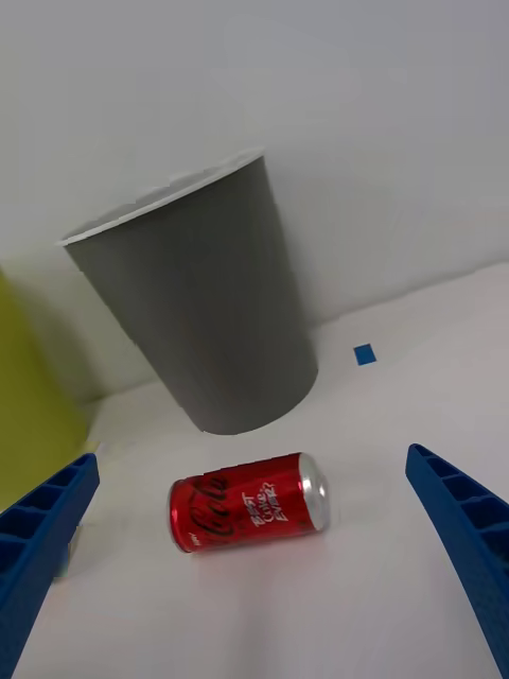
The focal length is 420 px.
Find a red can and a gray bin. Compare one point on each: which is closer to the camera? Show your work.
Red can: at (249, 515), depth ≈ 27.2 cm
Gray bin: at (202, 317), depth ≈ 34.7 cm
Comparison: 27.2 < 34.7
Answer: red can
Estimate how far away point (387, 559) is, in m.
0.254
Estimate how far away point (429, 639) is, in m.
0.211
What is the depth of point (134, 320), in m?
0.362
